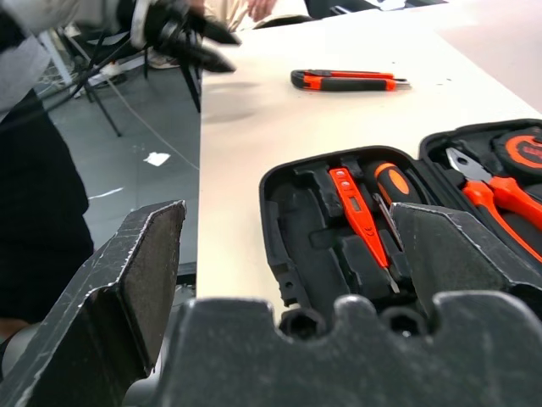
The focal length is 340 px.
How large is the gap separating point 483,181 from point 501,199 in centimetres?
2.1

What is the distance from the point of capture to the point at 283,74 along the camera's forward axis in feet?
1.600

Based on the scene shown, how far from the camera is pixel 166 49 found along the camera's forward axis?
1.285 ft

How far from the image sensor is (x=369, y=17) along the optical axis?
0.616 m

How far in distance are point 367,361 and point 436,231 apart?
0.046 meters

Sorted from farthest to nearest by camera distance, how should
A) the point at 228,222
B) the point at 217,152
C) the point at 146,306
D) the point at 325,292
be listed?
the point at 217,152 → the point at 228,222 → the point at 325,292 → the point at 146,306

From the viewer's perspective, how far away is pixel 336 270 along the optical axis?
0.248m

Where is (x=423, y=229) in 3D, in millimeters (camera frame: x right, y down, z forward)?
(40, 7, 84)

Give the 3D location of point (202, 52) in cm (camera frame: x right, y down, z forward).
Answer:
(-7.9, -18.2, 41.1)

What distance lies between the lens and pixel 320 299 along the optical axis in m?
0.233

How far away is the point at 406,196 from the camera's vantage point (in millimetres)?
268

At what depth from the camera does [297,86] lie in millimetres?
455

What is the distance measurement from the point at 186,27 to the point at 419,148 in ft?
0.985

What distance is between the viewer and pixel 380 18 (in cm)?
60.5

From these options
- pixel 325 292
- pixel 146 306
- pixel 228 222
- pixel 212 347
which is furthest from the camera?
pixel 228 222

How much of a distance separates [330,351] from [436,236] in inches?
1.84

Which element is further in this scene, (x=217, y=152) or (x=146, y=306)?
(x=217, y=152)

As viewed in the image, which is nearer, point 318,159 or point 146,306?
point 146,306

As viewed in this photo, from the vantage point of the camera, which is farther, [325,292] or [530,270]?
[325,292]

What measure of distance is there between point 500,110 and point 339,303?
40.6 cm

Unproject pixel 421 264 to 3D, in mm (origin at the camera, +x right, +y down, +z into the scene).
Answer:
(40, 16, 87)

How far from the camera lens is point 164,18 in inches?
14.65

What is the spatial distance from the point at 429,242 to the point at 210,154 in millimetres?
315
